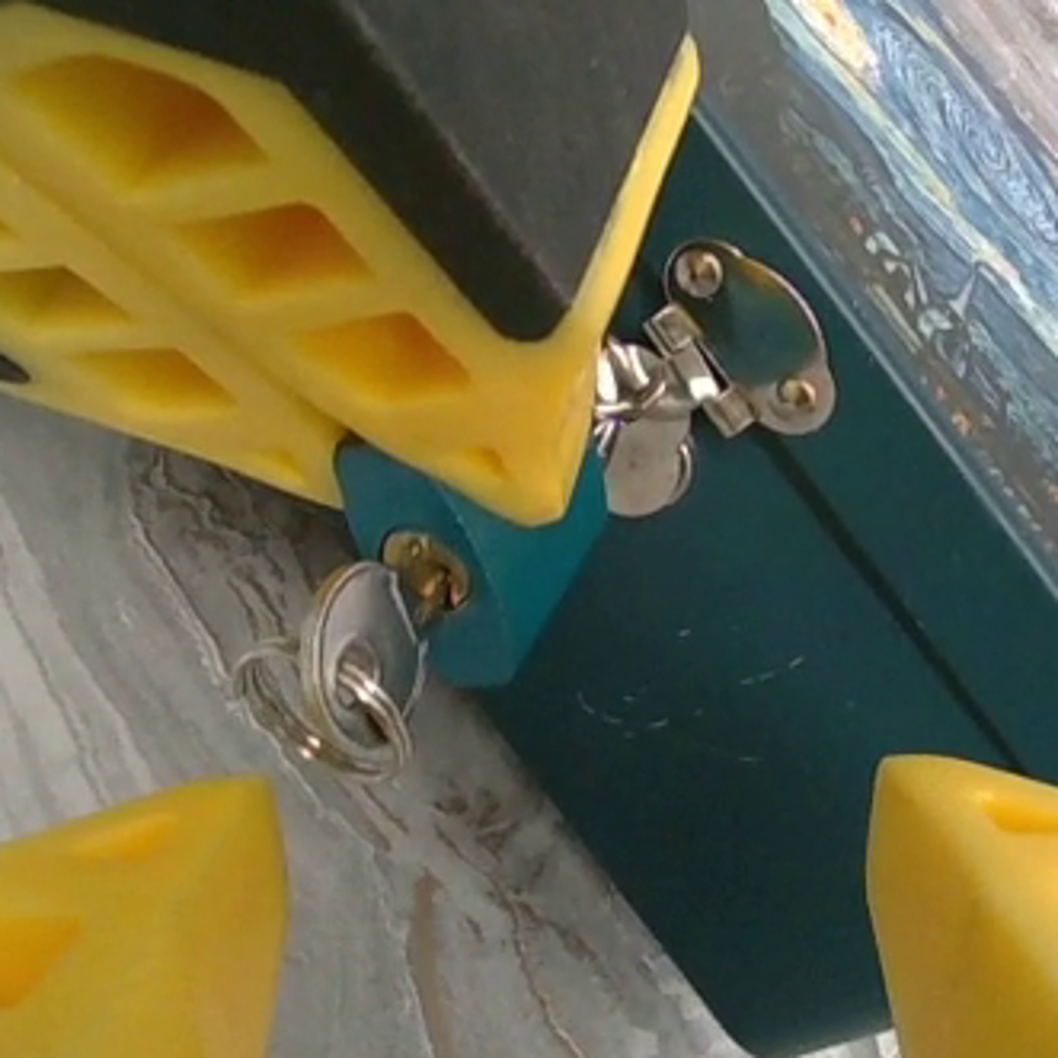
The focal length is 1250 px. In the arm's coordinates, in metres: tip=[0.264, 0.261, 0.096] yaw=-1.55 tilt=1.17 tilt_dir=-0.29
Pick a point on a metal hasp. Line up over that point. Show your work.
Metal hasp: pixel (733, 346)
Where the gripper would land: (181, 989)
Offset right in the image ≈ 0.020 m
Offset up in the image ≈ 0.052 m
Image right, in the arm's axes = (cos(yaw), sin(yaw)) = (cos(-1.55), sin(-1.55)) = (0.021, -1.000)
Image up, in the arm's axes = (-sin(yaw), cos(yaw)) = (1.000, 0.021)
Move = offset right × image right + offset up × image up = 0.020 × (0.021, -1.000) + 0.052 × (1.000, 0.021) = (0.052, -0.019) m
Goal = tip + move = (0.264, 0.261) + (0.052, -0.019) = (0.316, 0.242) m
Distance to move = √(0.052² + (-0.019)²) = 0.055 m
Lined up before moving (within 0.02 m)? 0.055 ≥ 0.02, so no
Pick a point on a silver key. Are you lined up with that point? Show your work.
Silver key: pixel (362, 634)
Where the gripper would land: (181, 989)
Offset right in the image ≈ -0.016 m (as if seen from straight overhead; perspective puts the point's pixel right of the landing spot)
Offset up in the image ≈ 0.013 m
Image right, in the arm's axes = (cos(yaw), sin(yaw)) = (cos(-1.55), sin(-1.55)) = (0.021, -1.000)
Image up, in the arm's axes = (-sin(yaw), cos(yaw)) = (1.000, 0.021)
Move = offset right × image right + offset up × image up = -0.016 × (0.021, -1.000) + 0.013 × (1.000, 0.021) = (0.013, 0.016) m
Goal = tip + move = (0.264, 0.261) + (0.013, 0.016) = (0.277, 0.277) m
Distance to move = √(0.013² + 0.016²) = 0.021 m
Lined up (within 0.02 m)? 0.021 ≥ 0.02, so no
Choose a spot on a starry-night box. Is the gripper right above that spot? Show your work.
Starry-night box: pixel (944, 513)
Where the gripper would land: (181, 989)
Offset right in the image ≈ 0.042 m
Offset up in the image ≈ 0.035 m
Image right, in the arm's axes = (cos(yaw), sin(yaw)) = (cos(-1.55), sin(-1.55)) = (0.021, -1.000)
Image up, in the arm's axes = (-sin(yaw), cos(yaw)) = (1.000, 0.021)
Move = offset right × image right + offset up × image up = 0.042 × (0.021, -1.000) + 0.035 × (1.000, 0.021) = (0.036, -0.041) m
Goal = tip + move = (0.264, 0.261) + (0.036, -0.041) = (0.300, 0.220) m
Distance to move = √(0.036² + (-0.041)²) = 0.055 m
Lined up (within 0.02 m)? 0.055 ≥ 0.02, so no
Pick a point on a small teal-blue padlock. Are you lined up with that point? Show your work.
Small teal-blue padlock: pixel (487, 551)
Where the gripper would land: (181, 989)
Offset right in the image ≈ -0.008 m (as if seen from straight overhead; perspective puts the point's pixel right of the landing spot)
Offset up in the image ≈ 0.021 m
Image right, in the arm's axes = (cos(yaw), sin(yaw)) = (cos(-1.55), sin(-1.55)) = (0.021, -1.000)
Image up, in the arm's axes = (-sin(yaw), cos(yaw)) = (1.000, 0.021)
Move = offset right × image right + offset up × image up = -0.008 × (0.021, -1.000) + 0.021 × (1.000, 0.021) = (0.021, 0.008) m
Goal = tip + move = (0.264, 0.261) + (0.021, 0.008) = (0.285, 0.269) m
Distance to move = √(0.021² + 0.008²) = 0.022 m
Lined up (within 0.02 m)? 0.022 ≥ 0.02, so no
